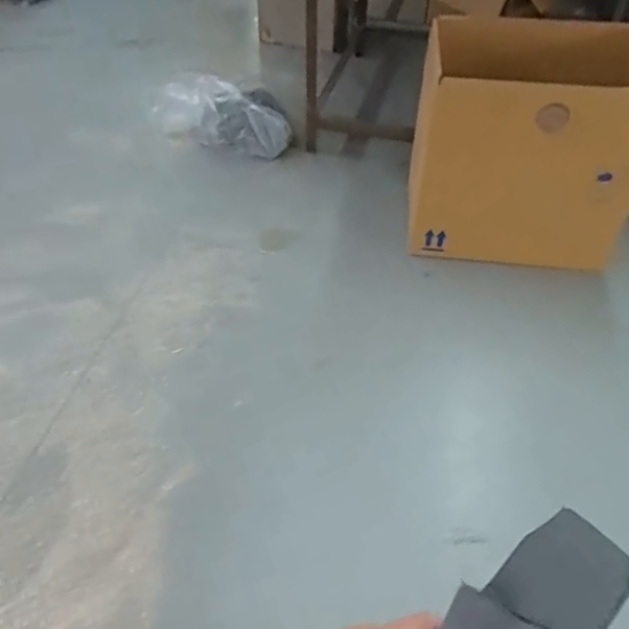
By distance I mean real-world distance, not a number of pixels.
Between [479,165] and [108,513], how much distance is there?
132.6 centimetres

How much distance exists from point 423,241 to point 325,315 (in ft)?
1.371

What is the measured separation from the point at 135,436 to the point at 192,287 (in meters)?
0.562

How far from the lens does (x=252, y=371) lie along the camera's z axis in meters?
1.666

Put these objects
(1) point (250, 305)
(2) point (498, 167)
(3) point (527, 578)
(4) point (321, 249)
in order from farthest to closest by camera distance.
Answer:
(4) point (321, 249)
(1) point (250, 305)
(2) point (498, 167)
(3) point (527, 578)

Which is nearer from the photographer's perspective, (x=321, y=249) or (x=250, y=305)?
(x=250, y=305)

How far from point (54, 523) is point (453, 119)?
143.0 centimetres

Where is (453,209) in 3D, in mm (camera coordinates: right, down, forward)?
(427, -324, 1786)

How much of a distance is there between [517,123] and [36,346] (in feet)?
4.995

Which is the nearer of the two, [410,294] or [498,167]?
[498,167]

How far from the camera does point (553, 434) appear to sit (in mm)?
1808

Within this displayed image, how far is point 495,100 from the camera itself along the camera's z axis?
1.495 meters

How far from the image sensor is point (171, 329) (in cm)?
176.7

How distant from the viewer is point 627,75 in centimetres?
171.8

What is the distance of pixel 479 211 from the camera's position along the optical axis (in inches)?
69.33

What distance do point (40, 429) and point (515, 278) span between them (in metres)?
1.510

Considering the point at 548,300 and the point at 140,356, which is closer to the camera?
the point at 140,356

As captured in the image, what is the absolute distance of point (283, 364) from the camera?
168.0 centimetres

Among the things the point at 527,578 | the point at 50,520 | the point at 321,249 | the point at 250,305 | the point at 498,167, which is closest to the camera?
the point at 527,578

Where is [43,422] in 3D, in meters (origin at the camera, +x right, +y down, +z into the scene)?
(-0.754, 0.299, 1.622)

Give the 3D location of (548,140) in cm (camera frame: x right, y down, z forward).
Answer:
(63.0, -47.1, 157.0)

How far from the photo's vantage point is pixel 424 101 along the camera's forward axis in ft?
5.461

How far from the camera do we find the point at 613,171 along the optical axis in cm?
164.4
